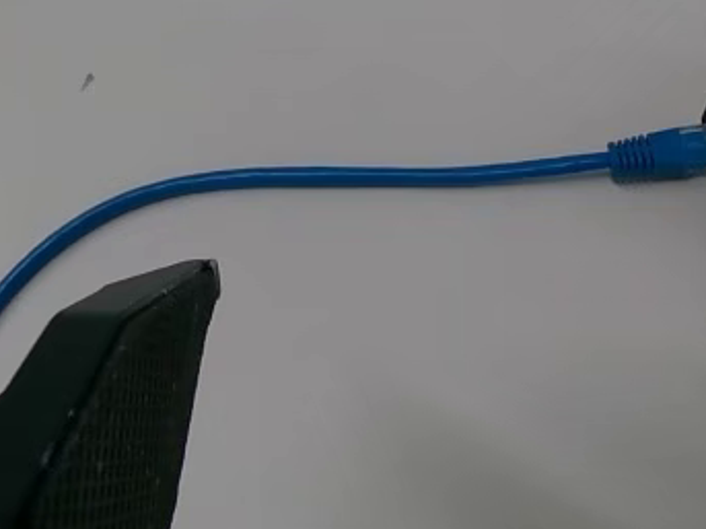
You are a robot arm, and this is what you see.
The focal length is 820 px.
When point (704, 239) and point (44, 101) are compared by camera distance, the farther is point (44, 101).
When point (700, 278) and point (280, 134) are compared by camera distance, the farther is point (280, 134).
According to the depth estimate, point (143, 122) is 236 millimetres from the camera.
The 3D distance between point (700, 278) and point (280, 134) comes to 116 millimetres.
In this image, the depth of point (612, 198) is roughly 198 millimetres.
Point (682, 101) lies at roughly 207 millimetres from the camera.
